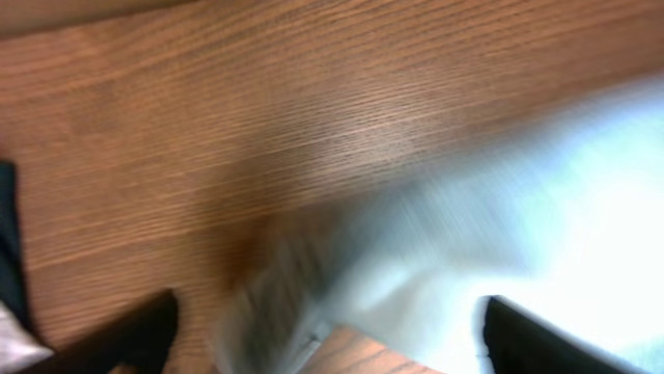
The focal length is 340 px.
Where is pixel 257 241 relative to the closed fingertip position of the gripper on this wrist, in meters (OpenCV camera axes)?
(-0.053, 0.005, 0.148)

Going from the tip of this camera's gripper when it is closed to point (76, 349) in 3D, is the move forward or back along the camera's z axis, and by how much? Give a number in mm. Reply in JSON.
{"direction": "back", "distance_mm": 31}

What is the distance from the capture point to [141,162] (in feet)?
0.803

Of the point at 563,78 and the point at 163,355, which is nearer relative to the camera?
the point at 163,355

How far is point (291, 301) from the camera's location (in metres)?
0.242

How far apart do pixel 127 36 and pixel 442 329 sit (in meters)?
0.316

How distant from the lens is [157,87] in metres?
0.247

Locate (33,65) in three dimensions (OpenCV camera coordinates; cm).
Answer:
(-22.1, -9.0, 24.6)

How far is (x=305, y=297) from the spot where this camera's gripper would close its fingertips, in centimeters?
15.5

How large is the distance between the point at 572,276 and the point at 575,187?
0.216ft

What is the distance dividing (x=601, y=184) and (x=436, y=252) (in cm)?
13.4

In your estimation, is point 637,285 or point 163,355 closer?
point 163,355

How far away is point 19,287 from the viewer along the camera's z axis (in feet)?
0.772

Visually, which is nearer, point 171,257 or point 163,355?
point 163,355

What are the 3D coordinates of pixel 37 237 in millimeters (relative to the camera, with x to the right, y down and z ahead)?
(-214, 36, 241)

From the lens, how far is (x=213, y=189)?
0.802ft

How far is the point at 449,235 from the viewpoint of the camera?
24.5cm

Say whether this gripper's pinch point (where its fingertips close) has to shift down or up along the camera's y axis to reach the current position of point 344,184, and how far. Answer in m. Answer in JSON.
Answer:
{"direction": "up", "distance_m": 0.036}

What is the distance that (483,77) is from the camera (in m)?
0.250

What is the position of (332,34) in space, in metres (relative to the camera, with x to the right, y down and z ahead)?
(-0.001, -0.114, 0.250)

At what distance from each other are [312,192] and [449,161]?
10.3 cm

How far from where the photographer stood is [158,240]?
24.2cm

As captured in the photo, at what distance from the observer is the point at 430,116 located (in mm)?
249

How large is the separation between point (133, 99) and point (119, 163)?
1.90 inches

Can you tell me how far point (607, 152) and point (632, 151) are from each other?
0.019 meters
